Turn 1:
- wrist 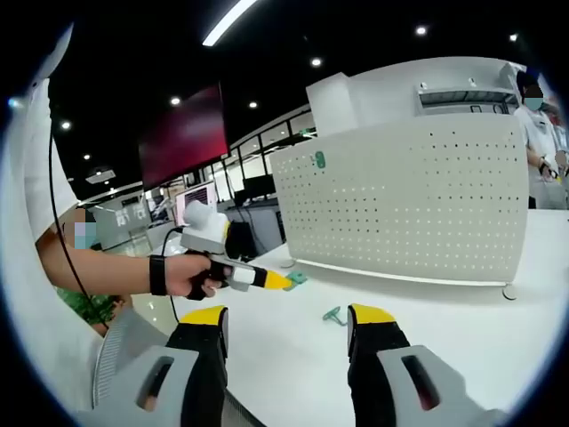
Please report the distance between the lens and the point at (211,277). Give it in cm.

26.0 cm

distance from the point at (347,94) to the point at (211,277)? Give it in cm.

291.4 cm

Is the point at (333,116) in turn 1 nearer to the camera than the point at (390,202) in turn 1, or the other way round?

the point at (390,202) in turn 1

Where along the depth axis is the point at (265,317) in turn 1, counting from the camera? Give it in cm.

38.4 cm

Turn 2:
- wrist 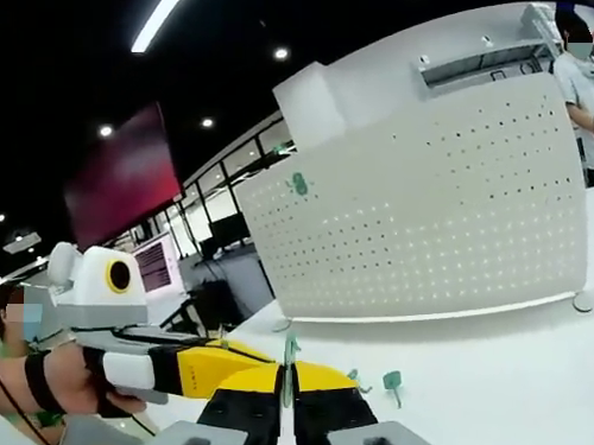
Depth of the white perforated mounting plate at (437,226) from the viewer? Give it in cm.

36.5 cm

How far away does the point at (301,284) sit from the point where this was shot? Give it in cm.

57.1 cm

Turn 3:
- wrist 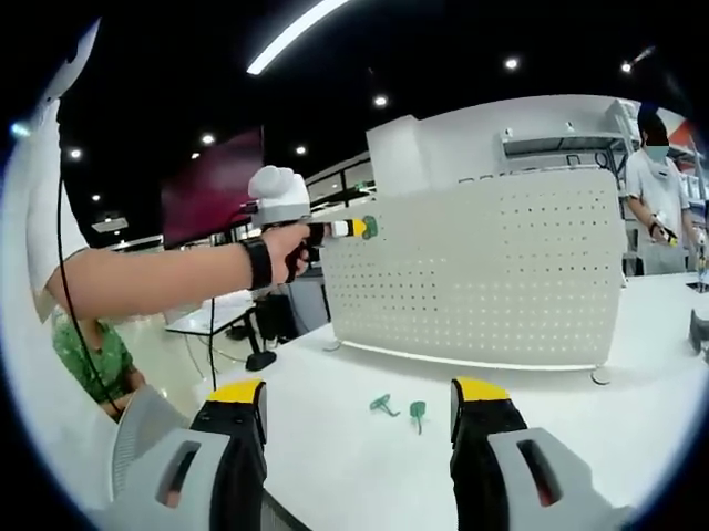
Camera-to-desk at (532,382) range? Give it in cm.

31.2 cm

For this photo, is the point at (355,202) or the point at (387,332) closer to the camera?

the point at (387,332)

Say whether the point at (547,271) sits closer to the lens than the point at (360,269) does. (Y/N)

Y

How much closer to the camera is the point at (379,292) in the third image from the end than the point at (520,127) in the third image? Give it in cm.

146.1 cm

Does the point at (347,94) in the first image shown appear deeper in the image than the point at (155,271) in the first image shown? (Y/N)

Y

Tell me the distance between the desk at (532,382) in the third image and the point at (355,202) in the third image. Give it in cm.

400.0 cm

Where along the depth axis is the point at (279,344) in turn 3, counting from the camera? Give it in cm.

251.8 cm

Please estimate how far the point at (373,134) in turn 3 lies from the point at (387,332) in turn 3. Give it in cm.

303.5 cm

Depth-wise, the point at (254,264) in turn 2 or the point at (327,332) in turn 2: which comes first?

the point at (327,332) in turn 2

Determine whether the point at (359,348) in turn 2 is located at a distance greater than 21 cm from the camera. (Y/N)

Y

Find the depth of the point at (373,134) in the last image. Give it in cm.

279.1 cm

